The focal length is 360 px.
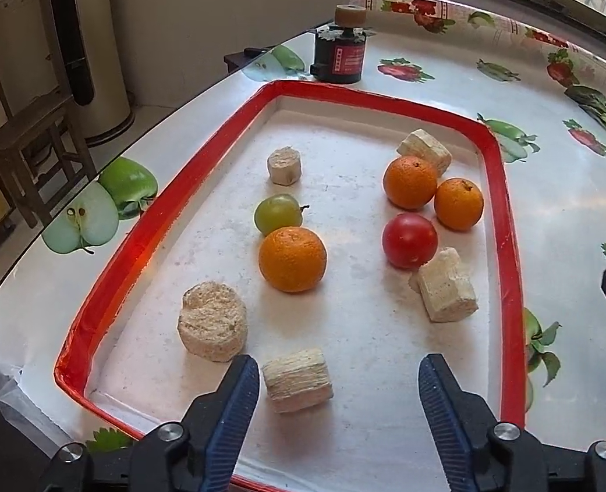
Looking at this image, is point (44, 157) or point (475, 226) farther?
point (44, 157)

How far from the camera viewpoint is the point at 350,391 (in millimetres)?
157

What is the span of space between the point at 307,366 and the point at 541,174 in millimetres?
295

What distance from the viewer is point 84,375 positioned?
0.141 m

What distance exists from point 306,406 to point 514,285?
0.414 ft

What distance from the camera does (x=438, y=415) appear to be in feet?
0.292

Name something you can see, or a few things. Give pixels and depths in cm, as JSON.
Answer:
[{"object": "green grape", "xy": [276, 213], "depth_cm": 20.4}, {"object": "red tomato", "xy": [410, 239], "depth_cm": 18.8}, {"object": "red-rimmed tray", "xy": [507, 260], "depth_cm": 18.6}, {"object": "ribbed pale block", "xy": [295, 380], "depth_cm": 13.8}]

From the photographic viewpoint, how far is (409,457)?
5.30 inches

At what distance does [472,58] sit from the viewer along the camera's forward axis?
509 millimetres

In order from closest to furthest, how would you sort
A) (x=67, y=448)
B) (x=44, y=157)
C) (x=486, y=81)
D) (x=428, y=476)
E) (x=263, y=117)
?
(x=67, y=448) → (x=428, y=476) → (x=263, y=117) → (x=486, y=81) → (x=44, y=157)

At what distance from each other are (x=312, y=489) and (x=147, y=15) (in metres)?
2.068

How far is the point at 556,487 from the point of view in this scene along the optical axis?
0.052 meters

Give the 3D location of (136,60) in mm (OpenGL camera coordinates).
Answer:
(-975, 1069, -1709)

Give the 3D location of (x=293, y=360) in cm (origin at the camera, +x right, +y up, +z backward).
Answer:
(-0.5, -4.7, -14.4)

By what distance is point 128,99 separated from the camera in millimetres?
1935

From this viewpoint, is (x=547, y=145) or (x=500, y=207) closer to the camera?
(x=500, y=207)

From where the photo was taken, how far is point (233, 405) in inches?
3.55

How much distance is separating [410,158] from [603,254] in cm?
18.7
